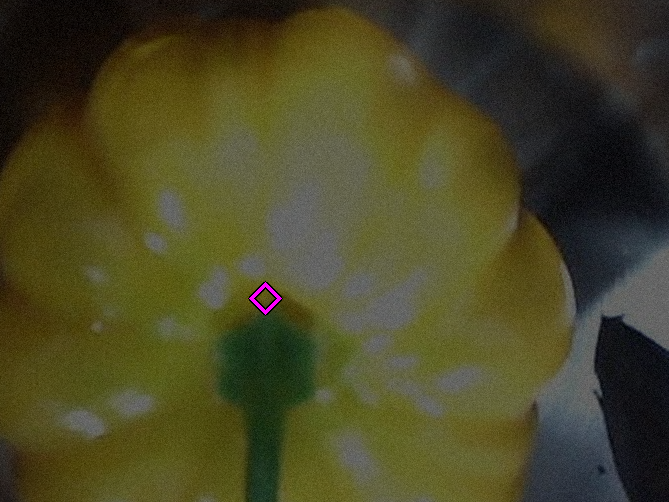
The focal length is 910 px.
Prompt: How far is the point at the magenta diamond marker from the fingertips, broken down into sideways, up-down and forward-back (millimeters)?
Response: left: 3, then up: 20, then back: 19

